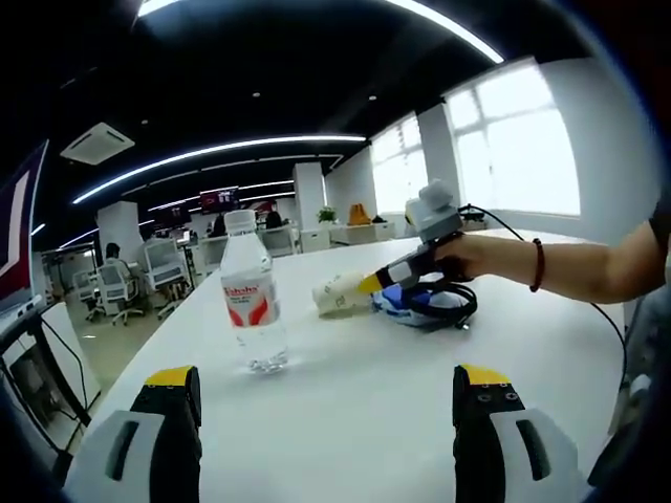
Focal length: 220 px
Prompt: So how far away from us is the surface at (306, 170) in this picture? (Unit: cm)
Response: Looks like 553.2 cm.

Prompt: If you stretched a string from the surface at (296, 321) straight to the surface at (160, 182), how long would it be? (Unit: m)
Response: Just about 5.996 m.

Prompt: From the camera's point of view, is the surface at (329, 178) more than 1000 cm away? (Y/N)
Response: N

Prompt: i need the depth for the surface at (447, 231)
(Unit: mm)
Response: 268 mm.

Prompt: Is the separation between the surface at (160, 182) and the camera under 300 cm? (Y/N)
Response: N

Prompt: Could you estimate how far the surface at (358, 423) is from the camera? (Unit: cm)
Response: Its depth is about 15.0 cm.

